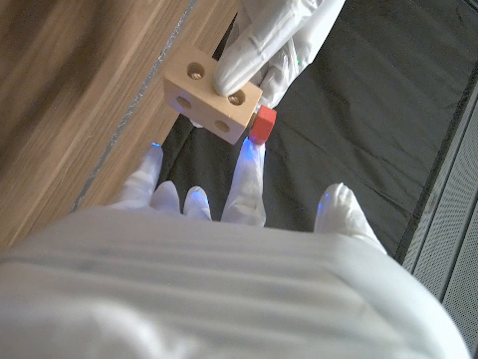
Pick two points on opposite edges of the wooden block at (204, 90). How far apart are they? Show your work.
Physical span ≈ 5.9 cm
Edge pixels: (167, 64), (249, 122)
Apparent span = √((249 - 167)² + (122 - 64)²) = 100 px
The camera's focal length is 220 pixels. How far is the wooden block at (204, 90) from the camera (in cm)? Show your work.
Distance = focal length × physical span / apparent span = 220 × 5.9 / 100 = 13.0 cm
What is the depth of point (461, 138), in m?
1.495
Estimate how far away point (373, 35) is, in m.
0.750
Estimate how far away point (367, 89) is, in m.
0.735
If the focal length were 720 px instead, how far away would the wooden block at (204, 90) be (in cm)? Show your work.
Distance = focal length × physical span / apparent span = 720 × 5.9 / 100 = 42.5 cm
